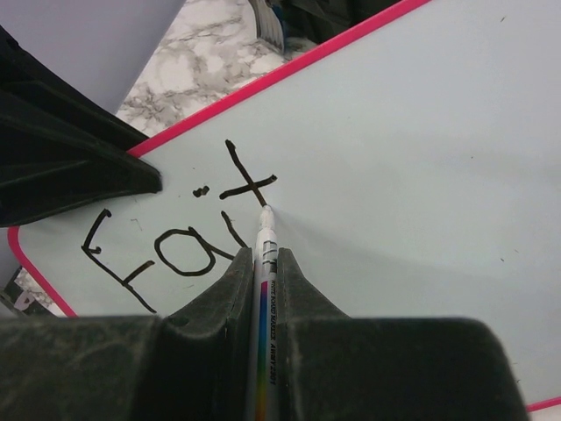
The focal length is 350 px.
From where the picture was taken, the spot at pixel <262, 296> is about 11.7 cm away.
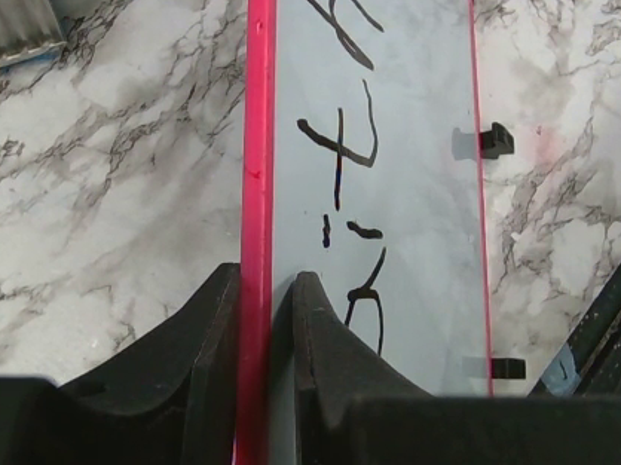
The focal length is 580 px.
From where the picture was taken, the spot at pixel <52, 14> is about 33.0 cm away.
